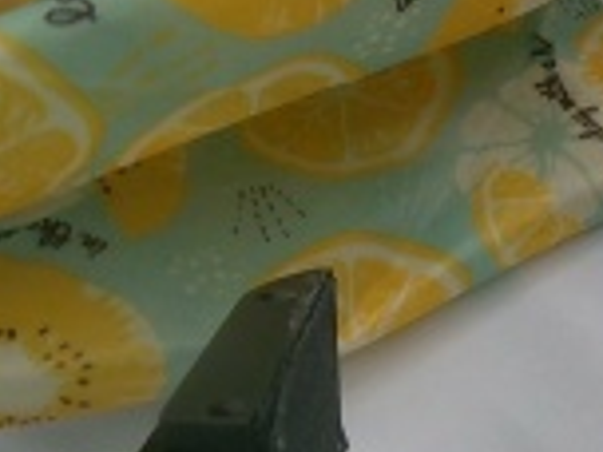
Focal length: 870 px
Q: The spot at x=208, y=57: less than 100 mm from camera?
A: no
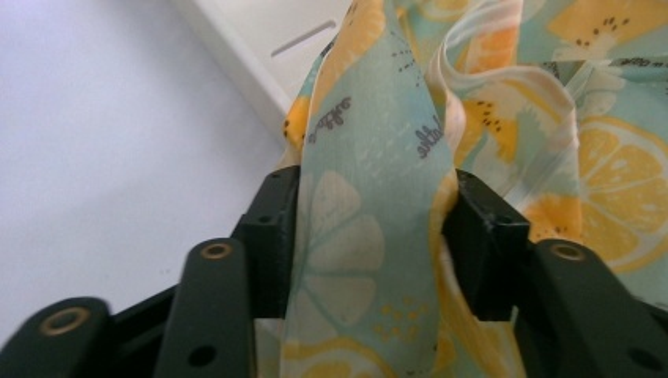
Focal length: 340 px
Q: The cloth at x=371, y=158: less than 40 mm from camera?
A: no
